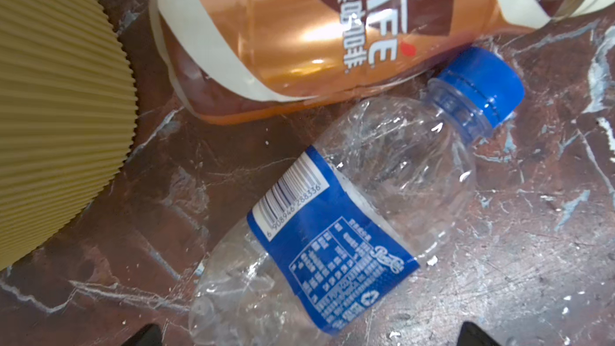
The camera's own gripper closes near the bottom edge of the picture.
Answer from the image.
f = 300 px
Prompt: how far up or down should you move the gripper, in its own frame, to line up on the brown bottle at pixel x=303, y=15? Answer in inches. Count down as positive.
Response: -3.4

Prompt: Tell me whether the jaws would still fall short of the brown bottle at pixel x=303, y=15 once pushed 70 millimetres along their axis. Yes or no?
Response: No

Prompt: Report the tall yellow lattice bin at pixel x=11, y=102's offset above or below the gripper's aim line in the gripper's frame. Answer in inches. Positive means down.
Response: -2.5

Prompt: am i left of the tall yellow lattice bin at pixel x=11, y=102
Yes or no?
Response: No

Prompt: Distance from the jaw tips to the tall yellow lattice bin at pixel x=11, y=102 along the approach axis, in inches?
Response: 1.5

